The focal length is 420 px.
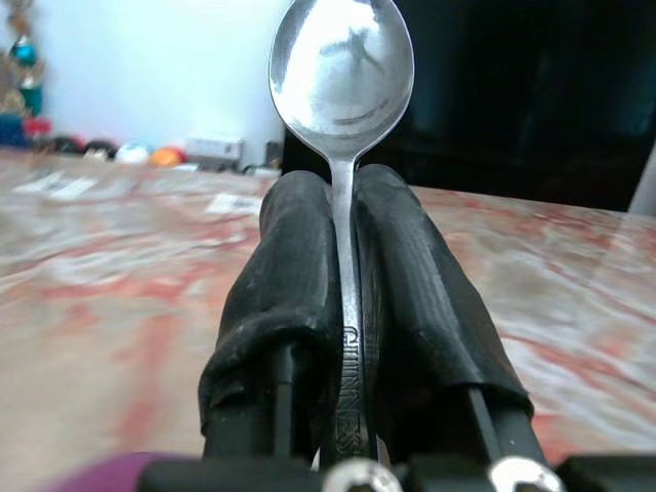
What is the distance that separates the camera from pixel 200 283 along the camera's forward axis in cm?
42.2

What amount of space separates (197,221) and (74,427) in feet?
1.21

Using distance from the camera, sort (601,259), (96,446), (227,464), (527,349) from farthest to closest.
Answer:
(601,259) → (527,349) → (96,446) → (227,464)

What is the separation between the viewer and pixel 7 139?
3.049 feet

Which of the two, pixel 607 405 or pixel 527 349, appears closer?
pixel 607 405

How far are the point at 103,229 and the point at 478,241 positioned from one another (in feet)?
1.70

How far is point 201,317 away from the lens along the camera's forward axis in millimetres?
367

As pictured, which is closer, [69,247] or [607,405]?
[607,405]

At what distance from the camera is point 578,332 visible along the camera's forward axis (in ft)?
1.33

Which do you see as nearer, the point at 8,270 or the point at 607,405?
the point at 607,405

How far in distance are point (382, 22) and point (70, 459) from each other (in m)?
0.26

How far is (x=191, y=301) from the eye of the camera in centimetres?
38.7

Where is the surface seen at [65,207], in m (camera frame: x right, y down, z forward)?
(-0.364, -0.049, 0.569)

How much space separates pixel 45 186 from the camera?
646mm

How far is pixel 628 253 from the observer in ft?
2.18

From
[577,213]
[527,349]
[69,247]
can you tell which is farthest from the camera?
[577,213]

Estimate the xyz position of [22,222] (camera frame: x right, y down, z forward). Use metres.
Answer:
(-0.376, -0.025, 0.504)

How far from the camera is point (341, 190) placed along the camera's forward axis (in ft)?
0.33

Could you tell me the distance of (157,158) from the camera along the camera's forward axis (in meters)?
1.26

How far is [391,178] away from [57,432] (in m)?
0.26

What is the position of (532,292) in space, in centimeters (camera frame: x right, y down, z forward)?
(24.0, 5.8, 47.8)

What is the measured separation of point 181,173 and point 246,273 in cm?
81.1
